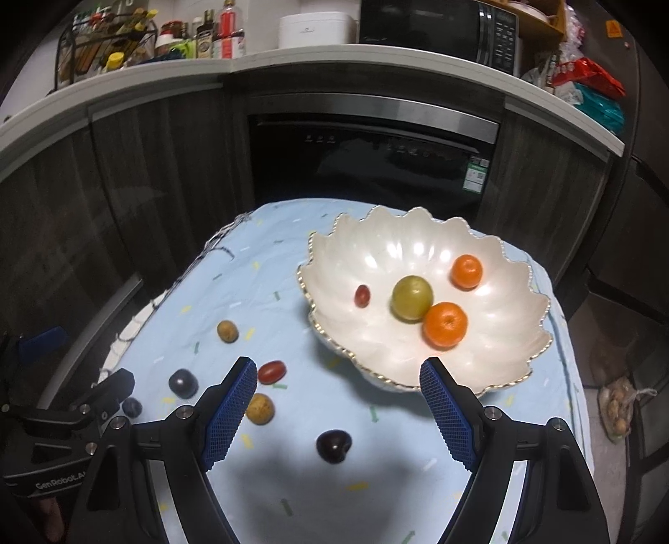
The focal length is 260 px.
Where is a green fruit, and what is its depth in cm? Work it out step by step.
Location: (412, 299)
Edges: (407, 320), (417, 276)
Size in the image = √((417 − 407)² + (320 − 276)²) = 45 px
Actual size ≈ 4.7 cm
Distance from the camera = focal length × actual size ÷ size in the image = 260 × 4.7 ÷ 45 = 27.2 cm
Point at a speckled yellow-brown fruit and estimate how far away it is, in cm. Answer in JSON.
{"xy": [261, 406], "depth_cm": 18.9}
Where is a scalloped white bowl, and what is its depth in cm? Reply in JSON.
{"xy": [381, 248], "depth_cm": 35.0}
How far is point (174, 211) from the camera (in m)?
0.454
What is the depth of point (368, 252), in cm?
34.2
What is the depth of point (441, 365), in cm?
10.1
